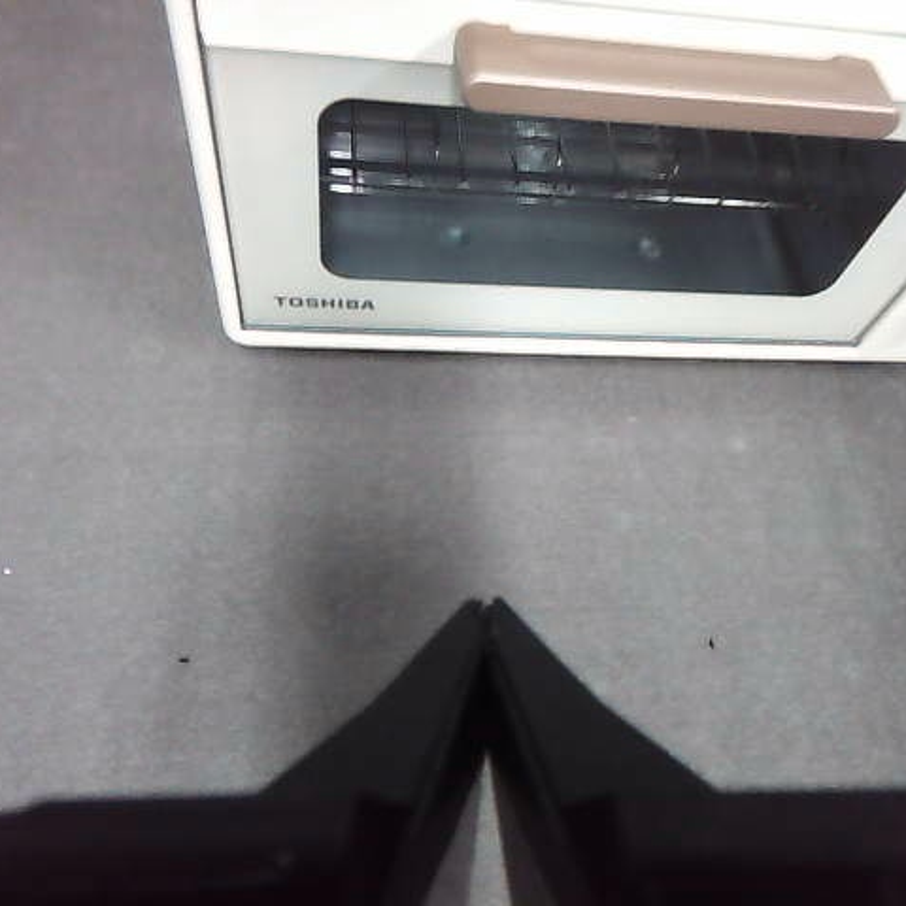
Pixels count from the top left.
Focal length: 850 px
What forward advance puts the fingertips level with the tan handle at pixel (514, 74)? 14.6 cm
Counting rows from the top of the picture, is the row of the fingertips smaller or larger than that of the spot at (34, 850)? smaller
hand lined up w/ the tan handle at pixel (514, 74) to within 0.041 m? no
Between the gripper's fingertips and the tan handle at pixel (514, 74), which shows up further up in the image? the tan handle at pixel (514, 74)
